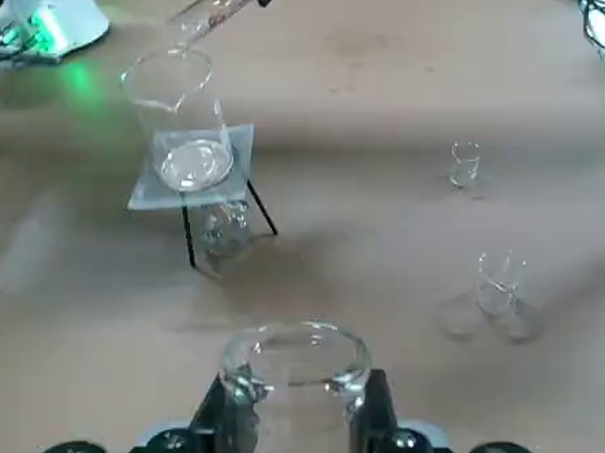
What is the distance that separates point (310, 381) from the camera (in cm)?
13.7

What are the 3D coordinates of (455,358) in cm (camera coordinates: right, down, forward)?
(16.1, 13.8, 55.0)

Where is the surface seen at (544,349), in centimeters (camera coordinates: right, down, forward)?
(25.3, 12.9, 54.2)

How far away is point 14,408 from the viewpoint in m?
0.58

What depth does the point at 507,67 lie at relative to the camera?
86.0 cm

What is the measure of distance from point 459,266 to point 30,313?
1.703 ft

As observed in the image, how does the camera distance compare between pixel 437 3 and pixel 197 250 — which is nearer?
pixel 197 250

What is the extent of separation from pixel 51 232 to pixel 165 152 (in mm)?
288

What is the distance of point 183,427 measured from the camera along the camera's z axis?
116 millimetres

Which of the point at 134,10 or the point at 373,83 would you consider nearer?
the point at 373,83

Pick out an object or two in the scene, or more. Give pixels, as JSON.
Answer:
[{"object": "small glass vessel", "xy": [226, 228]}]

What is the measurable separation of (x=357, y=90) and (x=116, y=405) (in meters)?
0.58

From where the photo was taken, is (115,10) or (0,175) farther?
(115,10)

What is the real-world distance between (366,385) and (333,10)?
1.03 meters

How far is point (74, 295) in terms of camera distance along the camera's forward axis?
66.9 centimetres

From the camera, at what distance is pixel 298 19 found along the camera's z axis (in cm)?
103.9

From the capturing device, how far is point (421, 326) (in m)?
0.58

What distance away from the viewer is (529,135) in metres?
0.75
